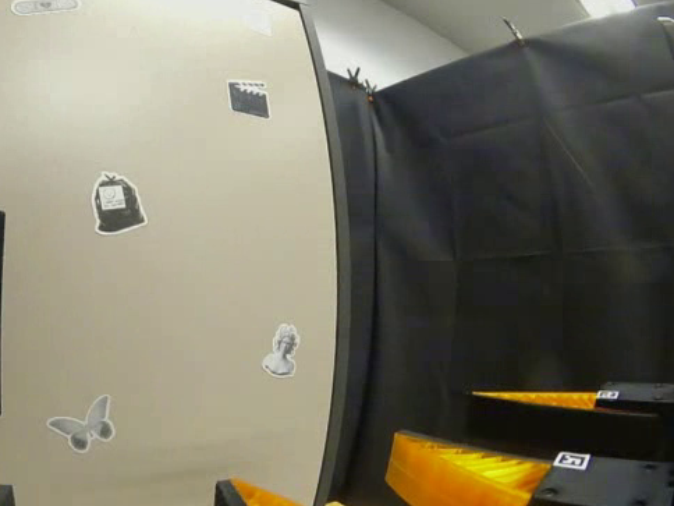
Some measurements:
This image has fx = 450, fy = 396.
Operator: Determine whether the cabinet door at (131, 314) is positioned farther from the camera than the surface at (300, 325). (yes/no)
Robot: no
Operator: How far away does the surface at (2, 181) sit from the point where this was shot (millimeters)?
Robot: Approximately 269 mm.
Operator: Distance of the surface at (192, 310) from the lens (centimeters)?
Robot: Roughly 36.5 cm from the viewpoint.
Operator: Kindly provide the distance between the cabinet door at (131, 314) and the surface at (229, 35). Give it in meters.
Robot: The distance is about 0.353 m.
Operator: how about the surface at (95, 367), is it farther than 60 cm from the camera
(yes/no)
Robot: no
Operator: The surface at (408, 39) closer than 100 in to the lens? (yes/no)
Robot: yes
